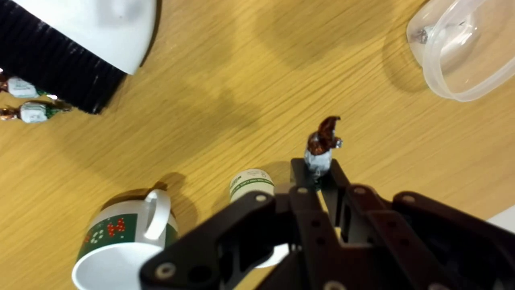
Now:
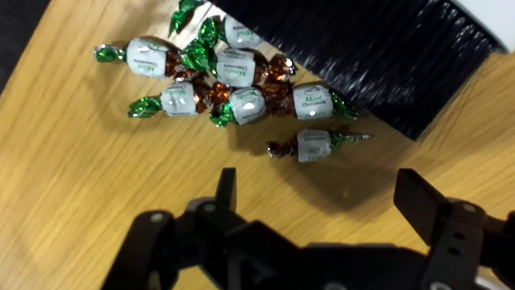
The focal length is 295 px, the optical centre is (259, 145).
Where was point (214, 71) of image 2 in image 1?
out of view
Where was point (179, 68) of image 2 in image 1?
out of view
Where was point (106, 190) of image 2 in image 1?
out of view
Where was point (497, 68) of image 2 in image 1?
[146, 77]
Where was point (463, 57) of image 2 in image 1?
[105, 73]
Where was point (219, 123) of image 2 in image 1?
out of view
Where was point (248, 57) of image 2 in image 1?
out of view
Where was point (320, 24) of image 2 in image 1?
[4, 45]
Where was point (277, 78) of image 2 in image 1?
out of view
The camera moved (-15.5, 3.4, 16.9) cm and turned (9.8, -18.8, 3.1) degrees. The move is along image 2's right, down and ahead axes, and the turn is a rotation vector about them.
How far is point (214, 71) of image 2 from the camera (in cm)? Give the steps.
Match in image 1: out of view, so can't triangulate
Estimated depth ≈ 17.3 cm
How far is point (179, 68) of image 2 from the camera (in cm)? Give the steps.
Match in image 1: out of view, so can't triangulate
Estimated depth ≈ 17.4 cm
